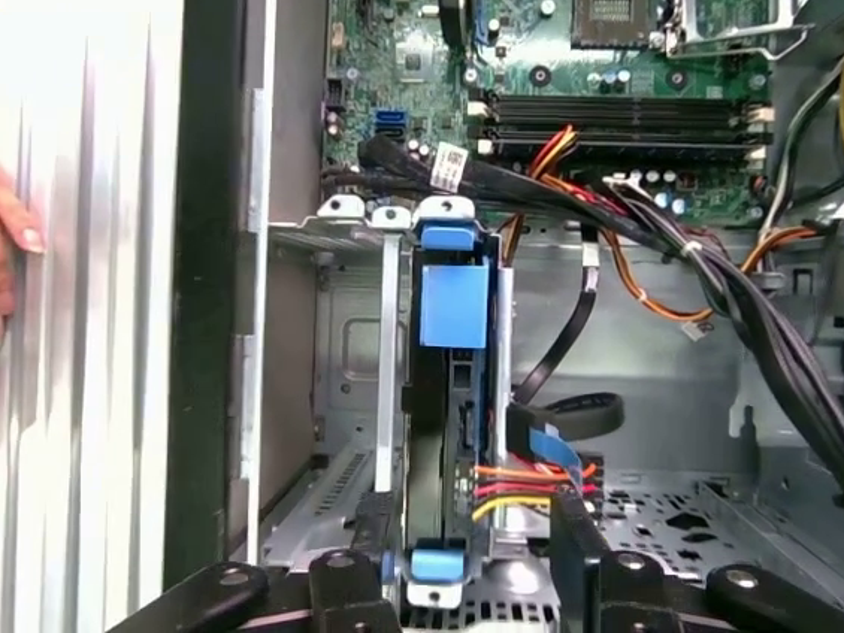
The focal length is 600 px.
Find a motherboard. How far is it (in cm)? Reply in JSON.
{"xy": [484, 32], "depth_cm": 33.1}
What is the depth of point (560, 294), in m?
0.343
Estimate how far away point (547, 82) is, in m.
0.327
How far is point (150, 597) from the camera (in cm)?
35.7
